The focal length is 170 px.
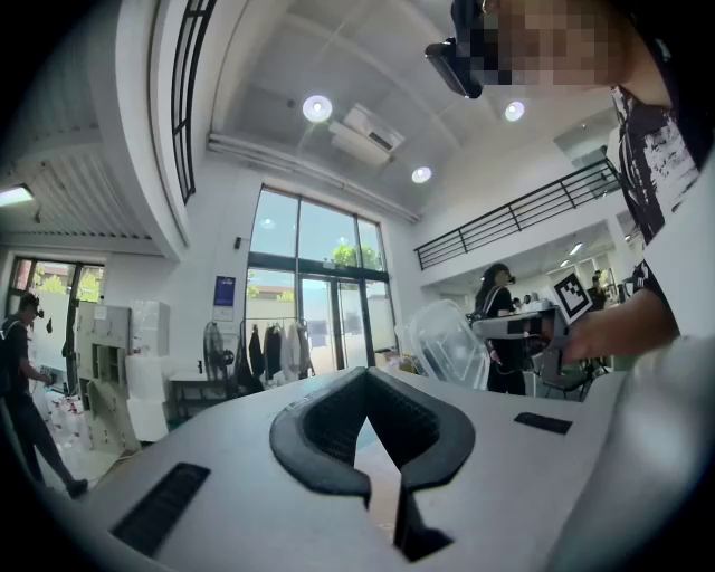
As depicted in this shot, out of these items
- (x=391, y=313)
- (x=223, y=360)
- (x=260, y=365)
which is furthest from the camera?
(x=391, y=313)

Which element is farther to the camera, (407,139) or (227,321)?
(407,139)

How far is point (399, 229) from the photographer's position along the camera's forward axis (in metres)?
5.51

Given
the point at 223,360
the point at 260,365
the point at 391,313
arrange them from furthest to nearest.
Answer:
the point at 391,313, the point at 260,365, the point at 223,360

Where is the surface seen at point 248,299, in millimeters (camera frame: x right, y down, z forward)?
(-1965, 253, 2641)

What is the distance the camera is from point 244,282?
2.45 metres

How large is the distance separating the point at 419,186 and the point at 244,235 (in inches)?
227.63

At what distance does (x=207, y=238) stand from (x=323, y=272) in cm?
232.4

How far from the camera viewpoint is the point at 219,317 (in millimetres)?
2076

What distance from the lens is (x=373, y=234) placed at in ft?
17.09

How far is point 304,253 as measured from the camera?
356.3 centimetres

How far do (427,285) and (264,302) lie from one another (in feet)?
15.43

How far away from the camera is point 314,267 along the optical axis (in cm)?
357.6

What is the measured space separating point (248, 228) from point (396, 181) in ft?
15.99

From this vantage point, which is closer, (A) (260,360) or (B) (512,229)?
(A) (260,360)

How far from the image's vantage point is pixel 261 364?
7.016ft

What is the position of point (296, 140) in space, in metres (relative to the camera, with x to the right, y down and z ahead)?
(-1.679, -3.796, 3.454)

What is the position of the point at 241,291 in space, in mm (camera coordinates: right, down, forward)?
(-1916, 89, 2399)

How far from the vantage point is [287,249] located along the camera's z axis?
10.967ft

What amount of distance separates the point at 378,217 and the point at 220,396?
18.104ft

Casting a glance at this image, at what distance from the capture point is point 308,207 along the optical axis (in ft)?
13.01

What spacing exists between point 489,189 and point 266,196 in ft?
19.11

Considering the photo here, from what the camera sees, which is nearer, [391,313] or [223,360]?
[223,360]
